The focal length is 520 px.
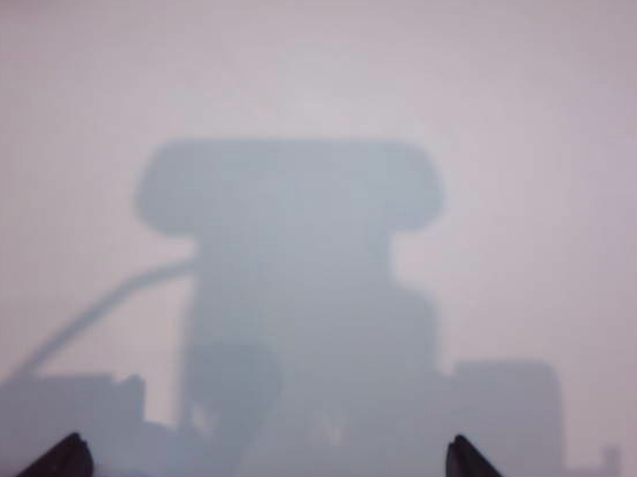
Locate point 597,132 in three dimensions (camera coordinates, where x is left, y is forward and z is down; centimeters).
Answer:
(-9.3, 17.5, -3.5)

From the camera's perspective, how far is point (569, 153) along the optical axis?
17.2 cm

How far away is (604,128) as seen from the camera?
6.91 inches

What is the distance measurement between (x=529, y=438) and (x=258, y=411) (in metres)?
0.08

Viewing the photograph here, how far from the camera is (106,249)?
0.15m

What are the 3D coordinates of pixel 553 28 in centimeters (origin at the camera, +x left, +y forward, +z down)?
(-8.0, 17.9, -7.1)

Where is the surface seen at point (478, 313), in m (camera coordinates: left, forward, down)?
(-0.049, 0.159, 0.023)

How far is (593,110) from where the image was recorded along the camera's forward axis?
0.18 meters

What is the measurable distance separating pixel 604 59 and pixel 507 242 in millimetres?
75

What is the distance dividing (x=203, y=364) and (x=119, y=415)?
2.5 cm

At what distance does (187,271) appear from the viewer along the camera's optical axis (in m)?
0.15

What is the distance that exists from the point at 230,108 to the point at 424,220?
2.68 inches

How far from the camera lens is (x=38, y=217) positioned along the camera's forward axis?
0.477 ft

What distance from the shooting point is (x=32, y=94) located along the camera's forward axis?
0.15 meters

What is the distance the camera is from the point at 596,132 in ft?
0.57

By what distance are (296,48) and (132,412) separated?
0.384ft

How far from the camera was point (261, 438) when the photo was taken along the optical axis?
14.4cm

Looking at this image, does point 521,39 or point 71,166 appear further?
point 521,39

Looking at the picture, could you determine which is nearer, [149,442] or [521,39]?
[149,442]

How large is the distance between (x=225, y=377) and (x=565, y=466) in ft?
0.34
